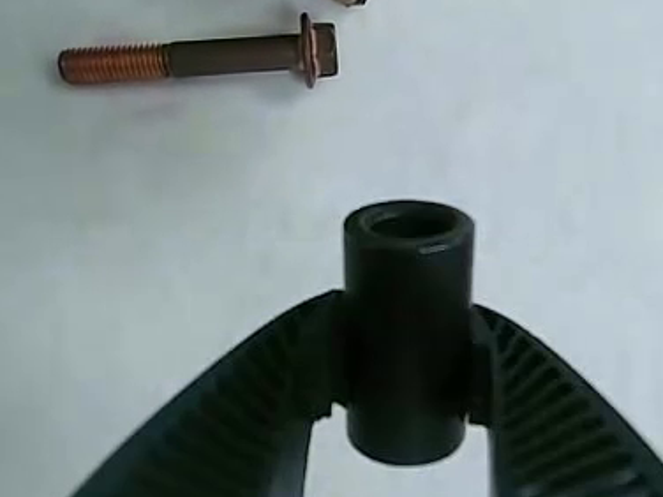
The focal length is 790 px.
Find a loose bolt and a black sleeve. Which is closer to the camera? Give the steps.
Loose bolt: at (203, 57), depth ≈ 21.8 cm
Black sleeve: at (404, 325), depth ≈ 12.3 cm
Compare the depths: 12.3 < 21.8
Closer to the camera: black sleeve
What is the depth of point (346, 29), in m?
0.24
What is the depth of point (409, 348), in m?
0.12
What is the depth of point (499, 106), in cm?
24.2
